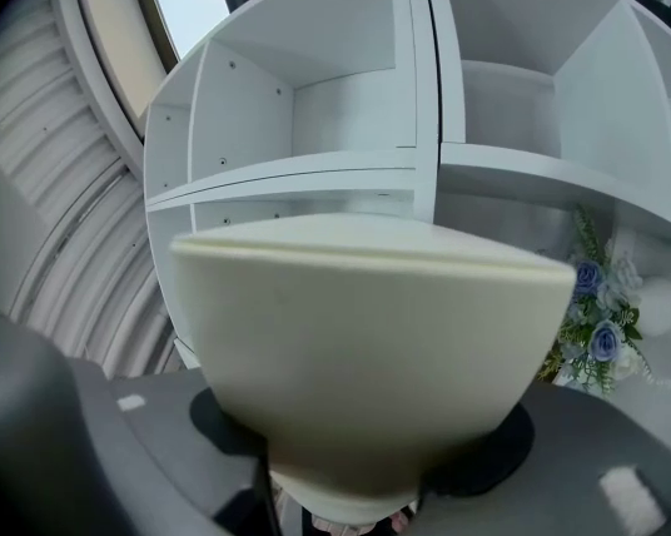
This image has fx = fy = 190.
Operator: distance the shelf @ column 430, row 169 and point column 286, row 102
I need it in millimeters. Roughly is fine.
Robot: 423 millimetres.
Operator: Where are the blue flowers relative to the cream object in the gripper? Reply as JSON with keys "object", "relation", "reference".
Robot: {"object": "blue flowers", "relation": "to the right of", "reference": "cream object in the gripper"}
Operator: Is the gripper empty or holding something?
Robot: Holding something
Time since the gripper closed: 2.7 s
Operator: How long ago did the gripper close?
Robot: The gripper closed 2.7 s ago.
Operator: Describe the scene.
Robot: A gripper holds a smooth cream-coloured object in front of a white shelving unit with mostly empty compartments. Blue and white flowers with green leaves are on the right, and a pale ridged surface is on the left.
